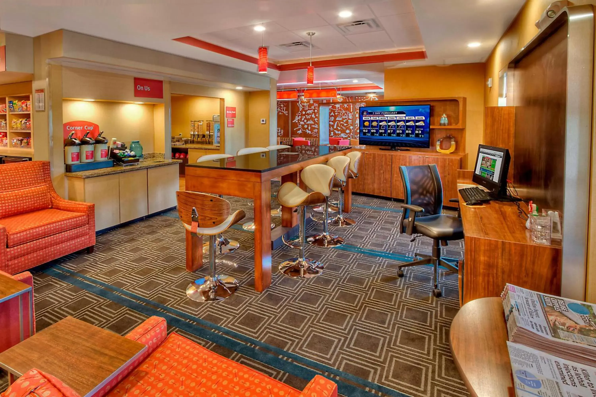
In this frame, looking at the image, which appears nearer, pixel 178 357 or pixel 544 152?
pixel 178 357

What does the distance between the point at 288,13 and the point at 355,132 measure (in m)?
10.8

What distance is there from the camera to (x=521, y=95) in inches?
113

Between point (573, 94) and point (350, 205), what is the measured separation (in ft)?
15.5

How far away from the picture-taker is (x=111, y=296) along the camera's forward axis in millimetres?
3084

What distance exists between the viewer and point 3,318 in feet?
6.54

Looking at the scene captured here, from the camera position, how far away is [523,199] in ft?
9.19

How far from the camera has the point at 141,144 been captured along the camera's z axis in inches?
252

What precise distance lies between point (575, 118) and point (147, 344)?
6.84ft

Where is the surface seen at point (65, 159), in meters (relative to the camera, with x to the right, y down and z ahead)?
(-3.13, -0.53, 4.81)

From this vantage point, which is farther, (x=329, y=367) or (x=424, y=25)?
(x=424, y=25)

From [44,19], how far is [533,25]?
4.84m

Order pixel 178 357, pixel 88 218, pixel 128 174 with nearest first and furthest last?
pixel 178 357 < pixel 88 218 < pixel 128 174

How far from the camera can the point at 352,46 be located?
621 cm

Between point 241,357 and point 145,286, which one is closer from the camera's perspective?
point 241,357

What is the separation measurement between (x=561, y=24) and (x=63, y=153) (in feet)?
17.6

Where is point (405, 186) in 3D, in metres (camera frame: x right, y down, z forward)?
(1.05, -0.11, 3.50)

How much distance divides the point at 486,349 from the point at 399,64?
6503 mm

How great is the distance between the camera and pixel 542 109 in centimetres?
226

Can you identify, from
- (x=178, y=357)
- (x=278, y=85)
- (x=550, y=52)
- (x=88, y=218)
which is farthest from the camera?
(x=278, y=85)

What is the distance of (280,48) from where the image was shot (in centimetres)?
639

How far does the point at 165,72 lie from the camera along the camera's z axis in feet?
18.6

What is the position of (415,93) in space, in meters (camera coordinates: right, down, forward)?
(2.30, -2.06, 6.98)
